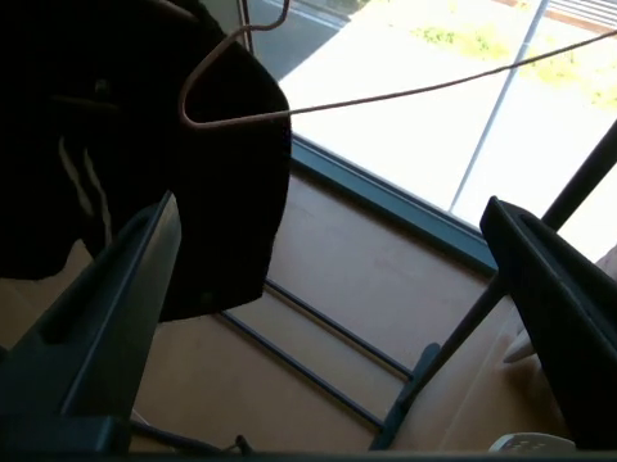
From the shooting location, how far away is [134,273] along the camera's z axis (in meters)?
0.110

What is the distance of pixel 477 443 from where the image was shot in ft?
3.499

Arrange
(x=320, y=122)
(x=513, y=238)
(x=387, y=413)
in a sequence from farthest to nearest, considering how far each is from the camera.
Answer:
1. (x=320, y=122)
2. (x=387, y=413)
3. (x=513, y=238)

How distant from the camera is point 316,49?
124.7 cm

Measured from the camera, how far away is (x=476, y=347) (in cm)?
120.5

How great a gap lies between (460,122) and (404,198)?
35.5cm

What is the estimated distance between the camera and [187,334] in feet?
4.108

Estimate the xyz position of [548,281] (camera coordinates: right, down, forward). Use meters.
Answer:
(0.059, 0.013, 0.104)

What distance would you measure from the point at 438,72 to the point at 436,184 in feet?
1.280

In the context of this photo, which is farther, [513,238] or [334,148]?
[334,148]

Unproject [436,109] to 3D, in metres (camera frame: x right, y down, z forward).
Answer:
(0.352, -0.336, 1.155)

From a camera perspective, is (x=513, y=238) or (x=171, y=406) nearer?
(x=513, y=238)

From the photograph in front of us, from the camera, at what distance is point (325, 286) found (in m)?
1.319

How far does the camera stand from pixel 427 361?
115.5 centimetres

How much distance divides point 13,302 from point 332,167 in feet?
3.690

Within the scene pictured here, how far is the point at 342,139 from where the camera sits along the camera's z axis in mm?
1506

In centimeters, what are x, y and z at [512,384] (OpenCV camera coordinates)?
(55.8, 42.1, 114.6)

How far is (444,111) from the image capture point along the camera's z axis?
1140 millimetres

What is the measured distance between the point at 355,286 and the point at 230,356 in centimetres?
43.2

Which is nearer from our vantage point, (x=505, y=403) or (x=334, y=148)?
(x=505, y=403)

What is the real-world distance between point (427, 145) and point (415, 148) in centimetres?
4.6

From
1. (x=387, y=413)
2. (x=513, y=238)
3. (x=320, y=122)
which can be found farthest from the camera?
(x=320, y=122)

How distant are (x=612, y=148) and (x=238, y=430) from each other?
106.7 cm
